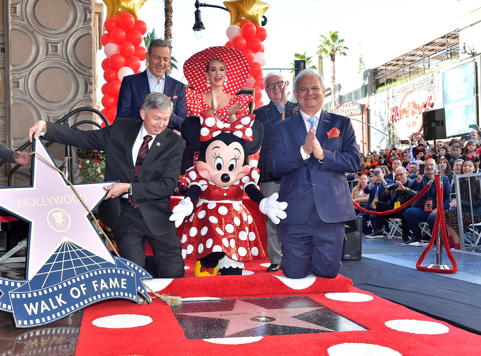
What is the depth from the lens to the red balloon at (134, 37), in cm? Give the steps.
Edges: (134, 29), (134, 45)
True span across the view ≈ 29.2 cm
Span in the image = 45 − 29 = 16 px
Focal length ≈ 440 px
Depth = focal length × true span ÷ span in the image = 440 × 29.2 ÷ 16 = 803.0 cm
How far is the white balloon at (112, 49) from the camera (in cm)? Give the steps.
Edges: (103, 50), (119, 50)
True span across the view ≈ 28.0 cm
Span in the image = 119 − 103 = 16 px
Depth = focal length × true span ÷ span in the image = 440 × 28.0 ÷ 16 = 770.0 cm
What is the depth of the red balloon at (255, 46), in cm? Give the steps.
Edges: (254, 37), (254, 53)
True span across the view ≈ 31.7 cm
Span in the image = 53 − 37 = 16 px
Depth = focal length × true span ÷ span in the image = 440 × 31.7 ÷ 16 = 871.8 cm
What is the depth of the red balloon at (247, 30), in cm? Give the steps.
Edges: (248, 22), (248, 39)
True span across the view ≈ 33.3 cm
Span in the image = 39 − 22 = 17 px
Depth = focal length × true span ÷ span in the image = 440 × 33.3 ÷ 17 = 861.9 cm
